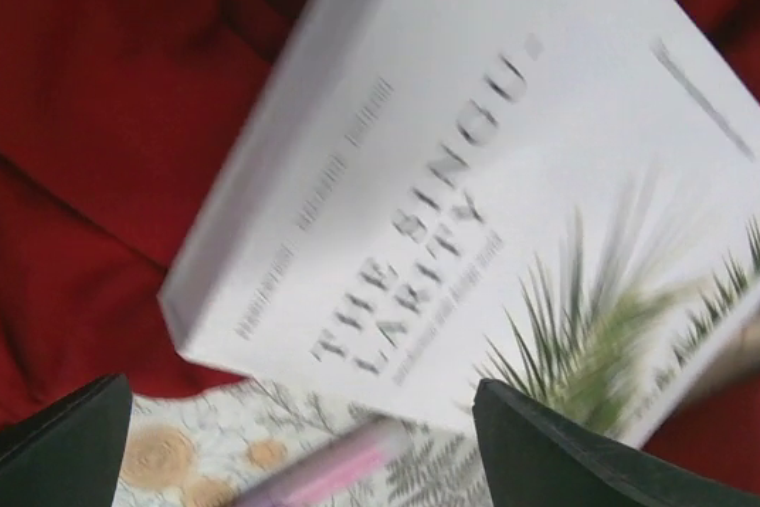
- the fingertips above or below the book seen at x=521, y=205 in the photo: below
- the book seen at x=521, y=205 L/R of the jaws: right
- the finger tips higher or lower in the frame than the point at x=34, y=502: higher
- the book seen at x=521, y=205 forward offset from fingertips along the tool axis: 87 millimeters
